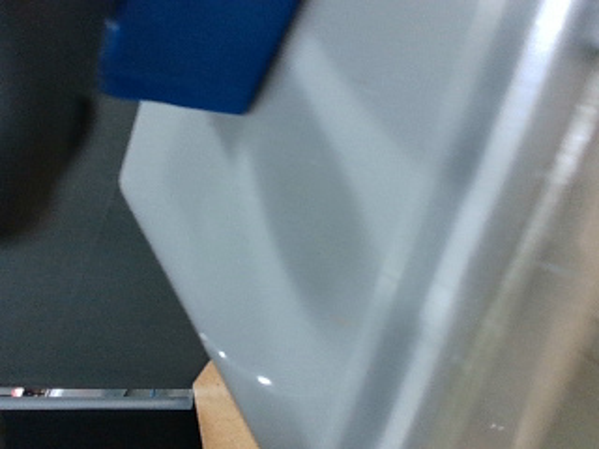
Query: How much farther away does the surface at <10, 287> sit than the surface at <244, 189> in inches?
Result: 15.3 inches
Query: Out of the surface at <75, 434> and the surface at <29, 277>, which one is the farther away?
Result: the surface at <75, 434>
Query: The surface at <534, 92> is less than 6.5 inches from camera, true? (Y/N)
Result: Y
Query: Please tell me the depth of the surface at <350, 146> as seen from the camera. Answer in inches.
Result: 4.2 inches
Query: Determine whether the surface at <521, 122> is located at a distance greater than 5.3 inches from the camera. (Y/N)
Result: N
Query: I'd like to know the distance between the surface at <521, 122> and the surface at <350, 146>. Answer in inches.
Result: 1.4 inches
